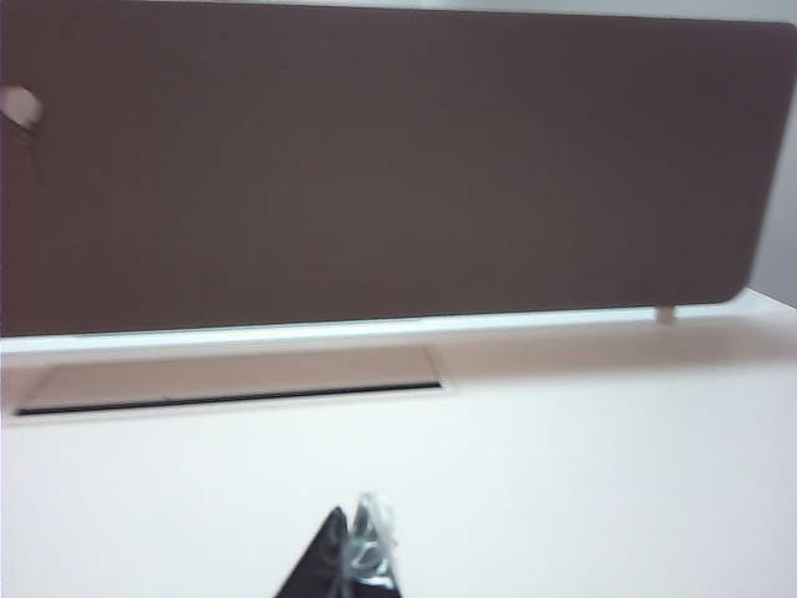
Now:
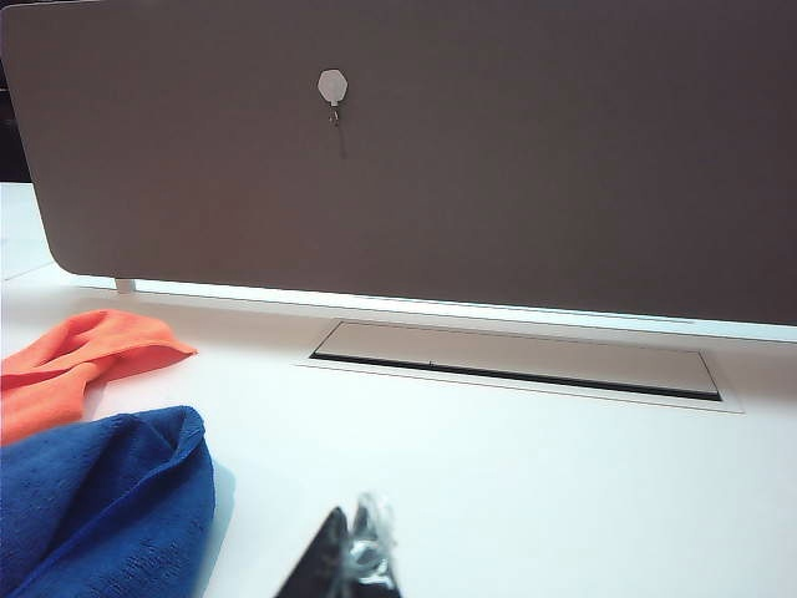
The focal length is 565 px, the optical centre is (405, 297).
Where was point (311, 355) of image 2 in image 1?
[17, 412]
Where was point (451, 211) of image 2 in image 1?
[178, 236]
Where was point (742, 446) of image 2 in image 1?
[455, 423]
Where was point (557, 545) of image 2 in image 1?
[294, 552]
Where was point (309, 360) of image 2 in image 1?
[17, 418]
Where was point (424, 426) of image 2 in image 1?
[159, 466]
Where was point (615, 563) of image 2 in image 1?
hidden
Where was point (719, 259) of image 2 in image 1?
[430, 265]
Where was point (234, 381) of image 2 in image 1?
out of view
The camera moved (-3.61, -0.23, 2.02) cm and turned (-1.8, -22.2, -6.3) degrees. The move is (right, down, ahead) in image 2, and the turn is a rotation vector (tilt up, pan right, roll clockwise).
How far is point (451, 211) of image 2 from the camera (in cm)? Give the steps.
Same point in image 1: (178, 236)
Lens distortion: small
Without the rotation = (178, 236) rotated by (1.8, 22.2, 6.3) degrees = (416, 211)
Shift in x = 416 - 451 = -35 px
Pixels from centre = 416 - 405 = 11 px
Depth = (focal length · move right - pixels from centre · move ahead) / shift = (565 · (-3.61) - 11 · 2.02) / (-35) = (-2039.65 - 22.22) / (-35) = -2061.87 / (-35) = 58.9 cm
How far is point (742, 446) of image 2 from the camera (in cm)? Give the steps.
Same point in image 1: (455, 423)
Lens distortion: small
Without the rotation = (455, 423) rotated by (1.8, 22.2, 6.3) degrees = (679, 436)
Shift in x = 679 - 742 = -63 px
Pixels from centre = 679 - 405 = 274 px
Depth = (focal length · move right - pixels from centre · move ahead) / shift = (565 · (-3.61) - 274 · 2.02) / (-63) = (-2039.65 - 553.48) / (-63) = -2593.13 / (-63) = 41.2 cm
